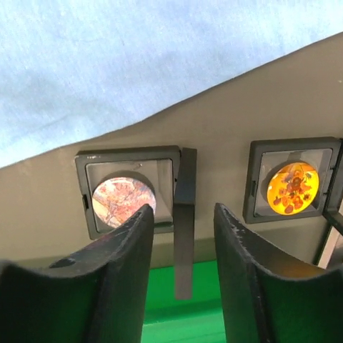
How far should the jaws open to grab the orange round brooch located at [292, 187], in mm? 44 mm wide.
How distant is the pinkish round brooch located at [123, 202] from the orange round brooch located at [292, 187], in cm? Just about 12.7 cm.
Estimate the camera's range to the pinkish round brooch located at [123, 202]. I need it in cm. About 19.3 cm.
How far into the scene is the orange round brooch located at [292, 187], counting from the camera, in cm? Estimated at 21.4 cm.
